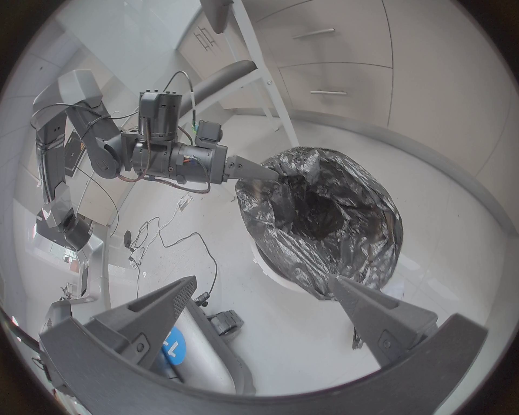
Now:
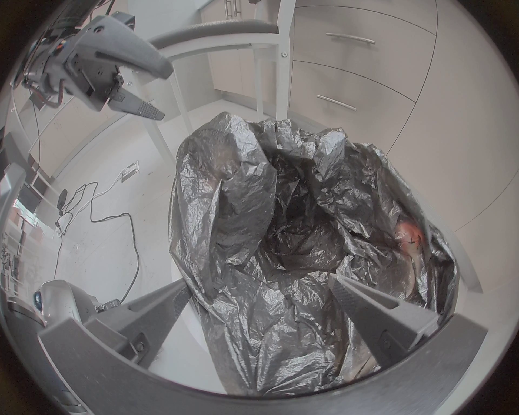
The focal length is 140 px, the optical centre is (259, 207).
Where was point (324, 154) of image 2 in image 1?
[307, 172]
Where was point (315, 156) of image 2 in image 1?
[303, 174]
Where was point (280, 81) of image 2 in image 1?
[276, 103]
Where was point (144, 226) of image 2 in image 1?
[212, 238]
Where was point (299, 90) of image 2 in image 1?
[294, 91]
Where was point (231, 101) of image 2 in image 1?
[243, 114]
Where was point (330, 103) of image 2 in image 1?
[324, 94]
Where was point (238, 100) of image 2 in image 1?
[248, 112]
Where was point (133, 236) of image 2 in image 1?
[205, 247]
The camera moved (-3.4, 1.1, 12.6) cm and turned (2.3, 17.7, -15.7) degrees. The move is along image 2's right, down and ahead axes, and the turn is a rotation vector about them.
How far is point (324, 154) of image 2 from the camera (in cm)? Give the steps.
Match in image 1: (307, 172)
Lens distortion: too large to triangulate
Depth ≈ 10.2 cm
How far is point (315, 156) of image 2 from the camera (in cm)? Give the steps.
Match in image 1: (303, 174)
Lens distortion: small
Without the rotation = (303, 174) rotated by (-2.3, -17.7, 15.7) degrees = (265, 188)
Parallax in x = 265 - 315 = -50 px
Pixels from centre = 265 - 259 = 6 px
Depth = (focal length · move right - pixels from centre · move ahead) / parallax = (140 · (-3.4) - 6 · 12.6) / (-50) = (-476 - 75.6) / (-50) = -551.6 / (-50) = 11.0 cm
